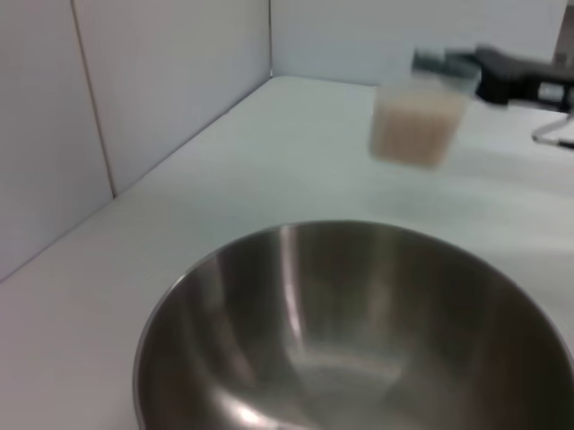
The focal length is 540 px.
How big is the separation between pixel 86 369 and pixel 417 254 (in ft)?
0.807

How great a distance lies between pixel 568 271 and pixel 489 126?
0.283 metres

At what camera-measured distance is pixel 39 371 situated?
390mm

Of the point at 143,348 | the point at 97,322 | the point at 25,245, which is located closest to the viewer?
the point at 143,348

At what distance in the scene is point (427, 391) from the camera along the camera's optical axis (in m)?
0.363

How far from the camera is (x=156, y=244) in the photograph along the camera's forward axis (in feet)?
1.669

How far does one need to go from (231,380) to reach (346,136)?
1.325ft

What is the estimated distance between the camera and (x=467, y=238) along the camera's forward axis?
505 mm

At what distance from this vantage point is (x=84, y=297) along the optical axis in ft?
1.482

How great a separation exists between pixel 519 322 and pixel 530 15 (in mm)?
510

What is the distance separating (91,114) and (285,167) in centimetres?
21.5

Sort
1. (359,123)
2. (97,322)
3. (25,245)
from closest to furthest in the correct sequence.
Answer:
(97,322) → (25,245) → (359,123)

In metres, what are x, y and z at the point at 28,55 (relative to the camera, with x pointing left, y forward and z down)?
(0.203, 0.444, -0.130)

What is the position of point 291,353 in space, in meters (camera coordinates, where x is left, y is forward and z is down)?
(-0.007, 0.386, 0.096)

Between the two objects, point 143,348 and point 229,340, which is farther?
point 229,340

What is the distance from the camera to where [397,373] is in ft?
1.233

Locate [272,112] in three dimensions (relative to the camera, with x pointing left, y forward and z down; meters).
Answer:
(0.012, 0.749, -0.144)

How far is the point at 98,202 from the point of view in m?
0.556

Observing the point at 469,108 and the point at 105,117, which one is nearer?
the point at 105,117

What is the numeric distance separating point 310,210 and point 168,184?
16.4cm

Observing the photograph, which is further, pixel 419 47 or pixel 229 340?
pixel 419 47

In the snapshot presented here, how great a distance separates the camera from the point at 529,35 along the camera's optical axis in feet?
2.305

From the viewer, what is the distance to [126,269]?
480 mm
